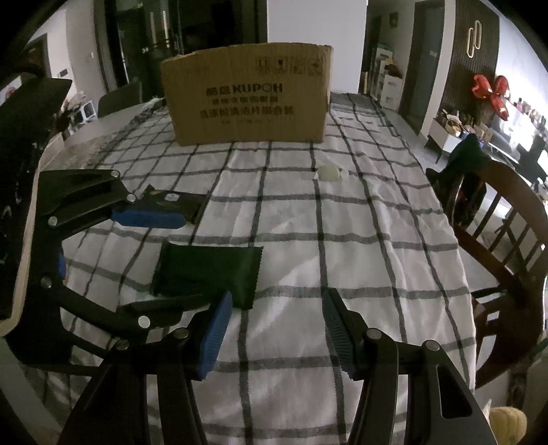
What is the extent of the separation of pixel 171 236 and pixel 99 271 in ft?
0.32

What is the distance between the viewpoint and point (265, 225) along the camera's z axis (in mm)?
197

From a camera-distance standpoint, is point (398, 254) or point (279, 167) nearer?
point (398, 254)

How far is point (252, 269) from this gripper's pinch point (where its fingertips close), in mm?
37

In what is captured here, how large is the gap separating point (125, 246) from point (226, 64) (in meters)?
0.25

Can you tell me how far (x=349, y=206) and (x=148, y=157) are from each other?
1.054 feet

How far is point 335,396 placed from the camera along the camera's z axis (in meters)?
0.11

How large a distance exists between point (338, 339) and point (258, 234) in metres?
0.12

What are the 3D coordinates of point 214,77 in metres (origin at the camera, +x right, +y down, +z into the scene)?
(-0.082, -0.205, 0.209)

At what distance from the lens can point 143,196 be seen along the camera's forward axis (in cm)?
21.1

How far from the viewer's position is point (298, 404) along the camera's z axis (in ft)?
0.34

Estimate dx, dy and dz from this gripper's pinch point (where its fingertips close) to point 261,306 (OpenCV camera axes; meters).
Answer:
(-0.013, 0.015, 0.019)

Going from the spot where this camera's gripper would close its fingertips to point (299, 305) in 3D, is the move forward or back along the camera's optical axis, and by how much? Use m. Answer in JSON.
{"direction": "forward", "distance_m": 0.020}

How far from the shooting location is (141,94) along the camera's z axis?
0.62 m

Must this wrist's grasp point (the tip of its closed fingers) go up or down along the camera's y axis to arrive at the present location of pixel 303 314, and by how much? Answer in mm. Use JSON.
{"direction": "down", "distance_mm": 21}

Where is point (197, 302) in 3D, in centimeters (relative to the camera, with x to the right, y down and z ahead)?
(-5.0, 4.2, 12.1)

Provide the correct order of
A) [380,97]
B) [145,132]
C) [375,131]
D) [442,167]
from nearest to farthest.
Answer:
1. [375,131]
2. [145,132]
3. [442,167]
4. [380,97]

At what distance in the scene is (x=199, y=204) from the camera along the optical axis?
20.7cm

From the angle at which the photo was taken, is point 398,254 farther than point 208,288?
Yes

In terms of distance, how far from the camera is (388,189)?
0.742 feet

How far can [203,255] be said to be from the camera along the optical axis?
6.43 inches

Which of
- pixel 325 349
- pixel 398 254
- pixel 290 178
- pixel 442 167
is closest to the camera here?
pixel 325 349

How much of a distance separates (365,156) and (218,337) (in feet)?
0.95

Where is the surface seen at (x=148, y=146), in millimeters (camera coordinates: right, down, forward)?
(-244, -170, 321)

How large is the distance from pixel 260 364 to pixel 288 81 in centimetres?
29.6

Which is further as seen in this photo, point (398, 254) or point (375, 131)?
point (375, 131)

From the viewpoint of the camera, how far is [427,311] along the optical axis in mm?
138
